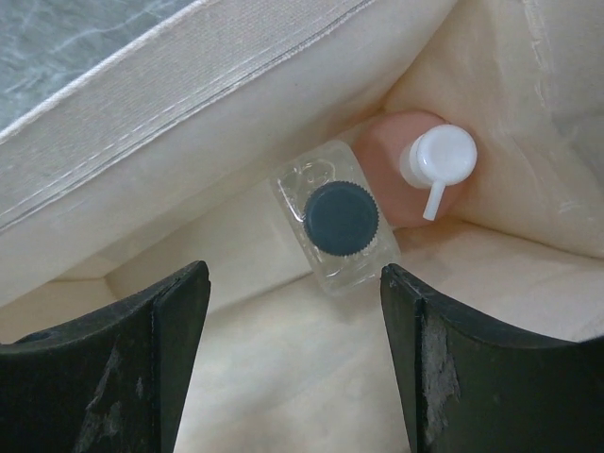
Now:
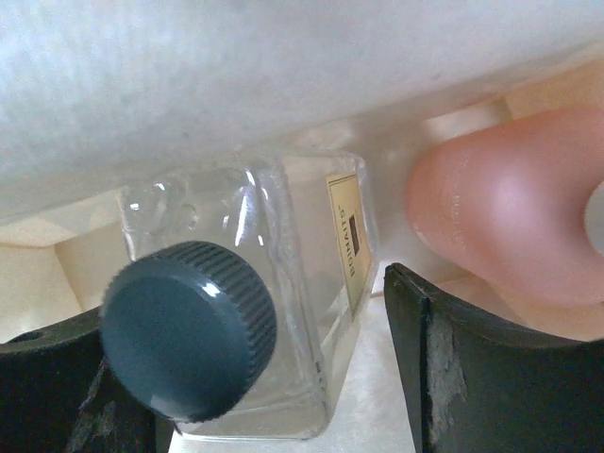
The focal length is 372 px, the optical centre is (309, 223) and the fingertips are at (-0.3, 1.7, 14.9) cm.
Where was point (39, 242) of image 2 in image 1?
[95, 274]
